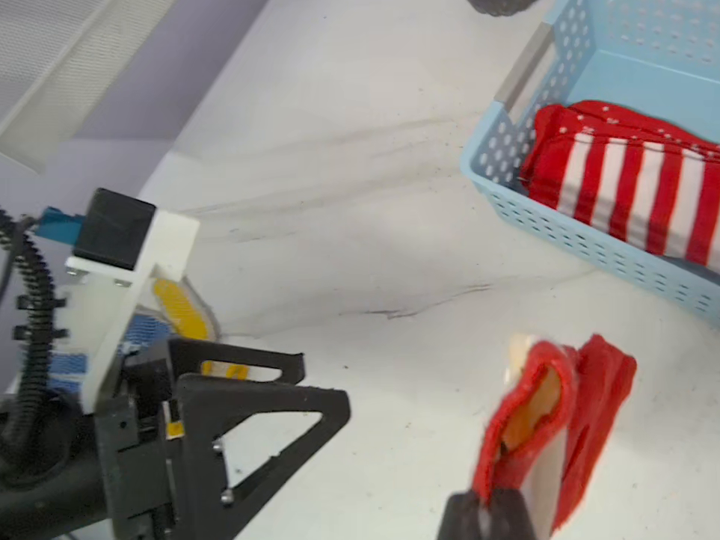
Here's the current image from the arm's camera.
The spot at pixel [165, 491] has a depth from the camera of 244 mm.
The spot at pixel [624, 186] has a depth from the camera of 353 mm.
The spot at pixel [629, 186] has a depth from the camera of 350 mm.
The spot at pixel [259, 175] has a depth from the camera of 594 mm.
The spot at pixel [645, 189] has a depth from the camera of 342 mm.
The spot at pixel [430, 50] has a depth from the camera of 549 mm.
